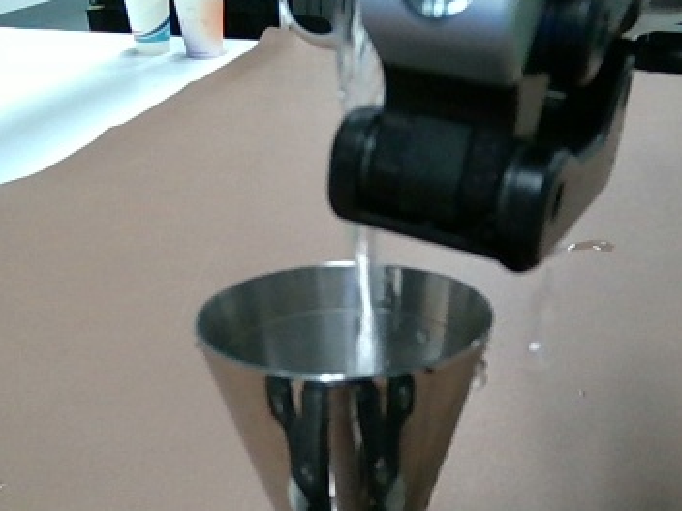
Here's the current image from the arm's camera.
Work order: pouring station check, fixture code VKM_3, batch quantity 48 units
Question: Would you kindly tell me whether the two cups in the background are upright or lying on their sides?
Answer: Upright

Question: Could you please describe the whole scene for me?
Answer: A stream of clear liquid is being poured into a shiny, cone-shaped metal cup, with a black and silver gripper mechanism in the foreground. The surface is covered in brown paper, with a few clear drops on it. A white area and two light-coloured cups are visible in the background.

Question: Please give distance of the spot at pixel <72, 355> from the steel cup located at <345, 376>. Roughly is fine. Write numbers in words.
Answer: thirty-five centimetres

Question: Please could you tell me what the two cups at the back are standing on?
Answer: A white surface

Question: What is the distance between the camera and the spot at pixel <659, 359>? Roughly is fine. Write numbers in words.
Answer: forty centimetres

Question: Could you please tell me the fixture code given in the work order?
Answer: VKM_3

Question: Which one is deeper in the image, the spot at pixel <514, 490> or the steel cup located at <345, 376>?
Answer: the spot at pixel <514, 490>

